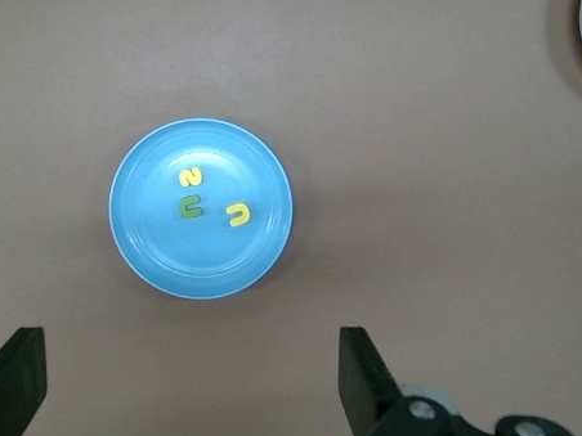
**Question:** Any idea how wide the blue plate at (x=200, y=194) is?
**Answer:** I'd put it at 19.8 centimeters.

